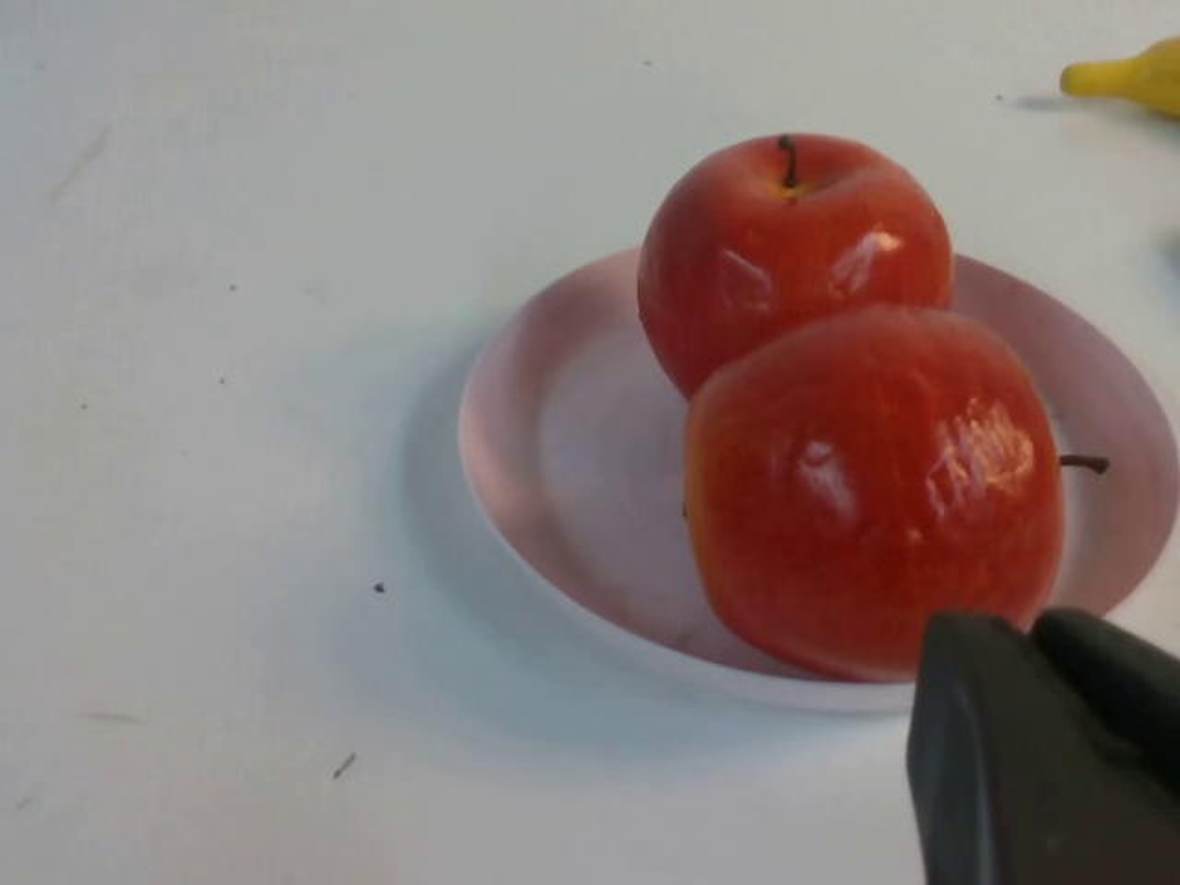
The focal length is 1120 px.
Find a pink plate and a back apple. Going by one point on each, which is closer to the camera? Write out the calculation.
Pink plate: at (572, 415), depth ≈ 32.5 cm
Back apple: at (784, 231), depth ≈ 26.4 cm
Depths: 26.4 < 32.5
Answer: back apple
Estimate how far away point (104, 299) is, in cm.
37.6
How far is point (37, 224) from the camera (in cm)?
41.1
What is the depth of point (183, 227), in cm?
40.9
